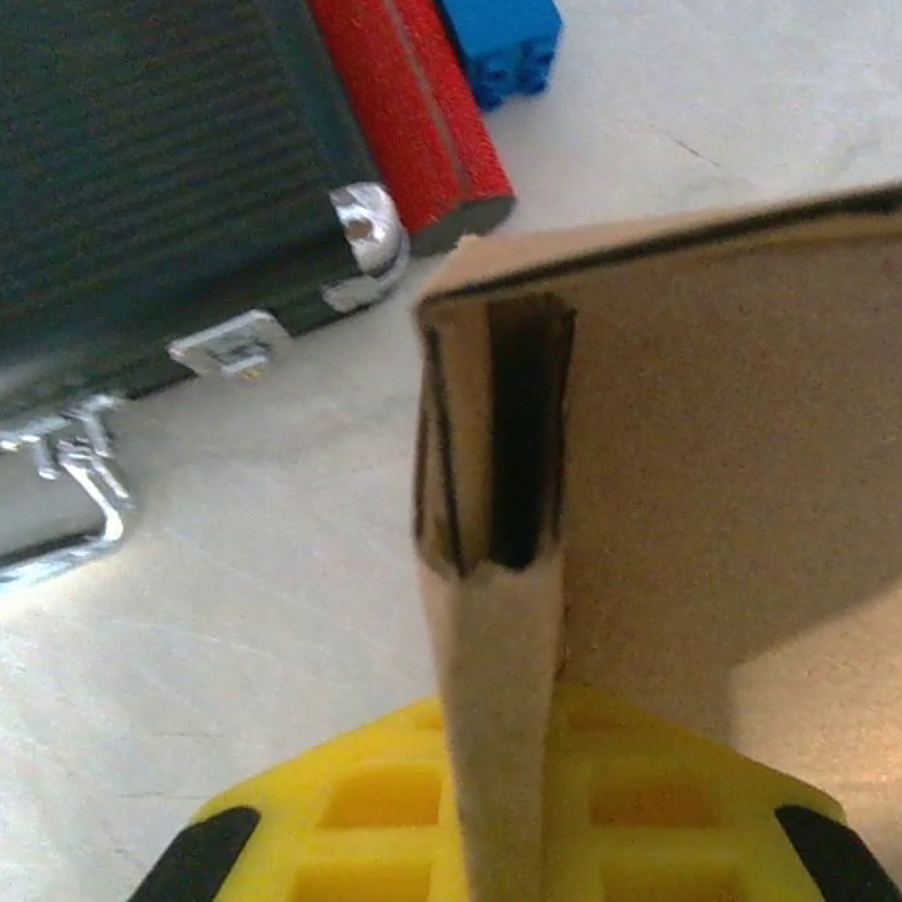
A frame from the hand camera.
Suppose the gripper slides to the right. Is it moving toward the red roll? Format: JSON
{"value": false}
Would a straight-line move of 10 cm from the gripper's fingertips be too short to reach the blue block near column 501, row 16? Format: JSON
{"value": true}
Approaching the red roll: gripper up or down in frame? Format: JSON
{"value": "up"}
